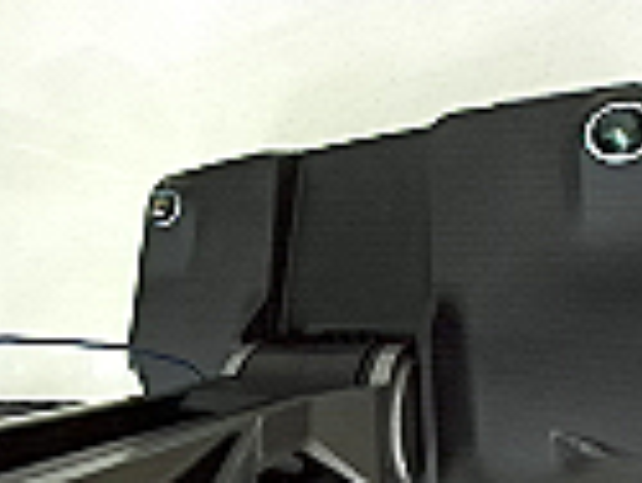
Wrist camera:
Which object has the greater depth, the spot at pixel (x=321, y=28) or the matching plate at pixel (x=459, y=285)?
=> the spot at pixel (x=321, y=28)
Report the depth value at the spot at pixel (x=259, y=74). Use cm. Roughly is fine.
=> 96 cm
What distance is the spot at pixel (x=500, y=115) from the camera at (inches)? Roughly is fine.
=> 17 in
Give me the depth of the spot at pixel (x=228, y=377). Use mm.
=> 400 mm
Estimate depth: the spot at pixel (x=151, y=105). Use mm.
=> 1101 mm
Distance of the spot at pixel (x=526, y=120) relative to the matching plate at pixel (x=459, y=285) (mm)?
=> 170 mm
